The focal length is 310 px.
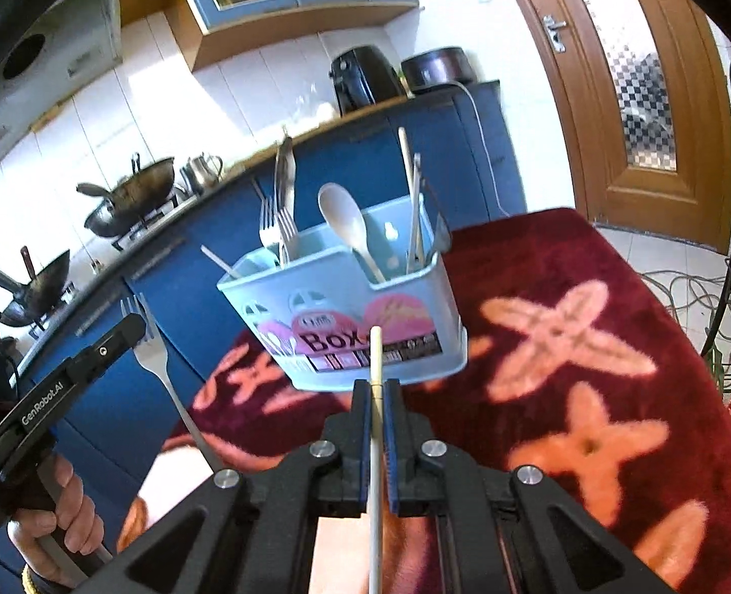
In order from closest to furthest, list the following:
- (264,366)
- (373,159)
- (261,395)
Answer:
(261,395) < (264,366) < (373,159)

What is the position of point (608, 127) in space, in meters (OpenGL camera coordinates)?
(1.022, 0.740, -0.868)

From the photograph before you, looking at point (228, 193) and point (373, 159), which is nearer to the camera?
point (228, 193)

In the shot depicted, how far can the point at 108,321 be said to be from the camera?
513 millimetres

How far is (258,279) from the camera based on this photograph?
0.233 metres

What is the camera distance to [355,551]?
0.484ft

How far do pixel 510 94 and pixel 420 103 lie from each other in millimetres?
618

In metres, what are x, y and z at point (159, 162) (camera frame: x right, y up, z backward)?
(-0.551, 0.363, -0.641)

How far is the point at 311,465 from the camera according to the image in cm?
6.9

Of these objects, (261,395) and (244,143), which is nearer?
(261,395)

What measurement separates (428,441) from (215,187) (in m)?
0.694

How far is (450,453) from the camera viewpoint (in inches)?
2.86

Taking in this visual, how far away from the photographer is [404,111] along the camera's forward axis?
88.2 cm

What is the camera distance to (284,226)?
0.255 metres

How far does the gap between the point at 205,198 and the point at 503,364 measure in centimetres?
64.7

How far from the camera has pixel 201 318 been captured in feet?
2.149

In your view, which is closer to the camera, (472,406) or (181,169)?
(472,406)

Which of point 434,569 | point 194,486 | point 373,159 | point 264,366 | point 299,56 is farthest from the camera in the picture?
point 299,56

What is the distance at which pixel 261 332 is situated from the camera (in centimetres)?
27.8

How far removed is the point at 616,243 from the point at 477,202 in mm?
696

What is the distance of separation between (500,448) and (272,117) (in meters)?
1.347

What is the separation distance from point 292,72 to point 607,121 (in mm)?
1380

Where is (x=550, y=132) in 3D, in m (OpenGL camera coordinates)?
(0.850, 0.776, -1.113)
